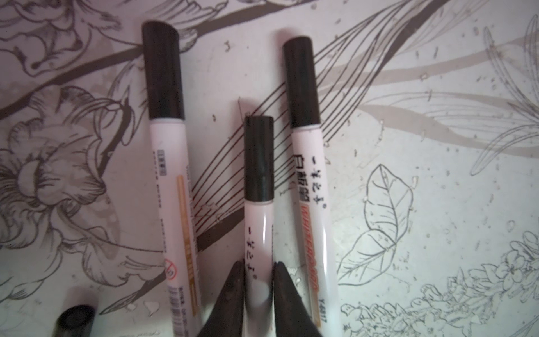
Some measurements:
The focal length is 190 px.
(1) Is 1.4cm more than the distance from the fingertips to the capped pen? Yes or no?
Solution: no
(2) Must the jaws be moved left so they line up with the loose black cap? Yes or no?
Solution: yes
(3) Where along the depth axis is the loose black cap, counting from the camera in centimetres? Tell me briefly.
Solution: About 8.4cm.
